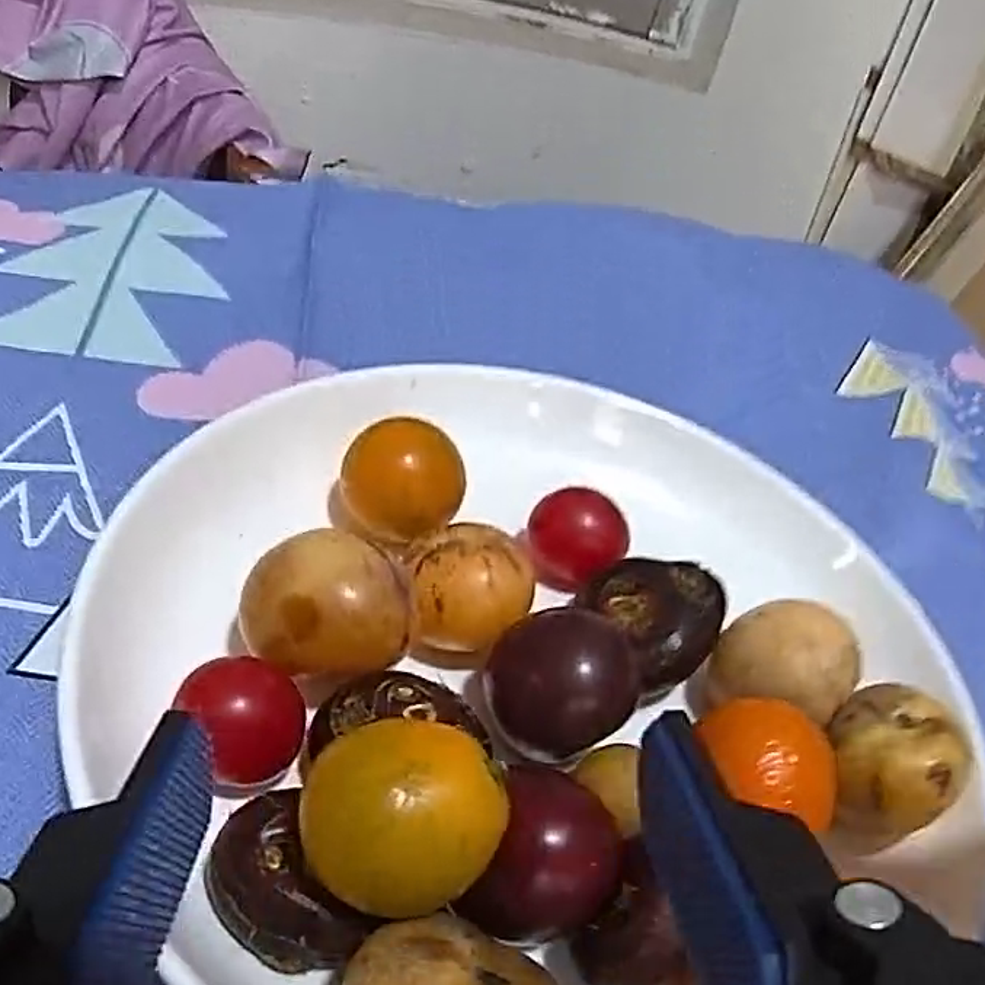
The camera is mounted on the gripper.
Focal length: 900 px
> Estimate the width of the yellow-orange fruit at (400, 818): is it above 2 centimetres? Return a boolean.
True
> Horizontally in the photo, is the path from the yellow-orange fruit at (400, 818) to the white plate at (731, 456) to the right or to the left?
Right.
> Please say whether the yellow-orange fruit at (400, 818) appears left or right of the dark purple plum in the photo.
Left.
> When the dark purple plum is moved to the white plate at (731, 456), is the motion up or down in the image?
Up.
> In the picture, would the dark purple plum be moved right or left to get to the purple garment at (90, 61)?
Left.
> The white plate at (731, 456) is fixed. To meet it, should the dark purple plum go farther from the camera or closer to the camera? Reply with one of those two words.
Farther.
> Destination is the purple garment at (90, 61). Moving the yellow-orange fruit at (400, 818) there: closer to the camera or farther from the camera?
Farther.
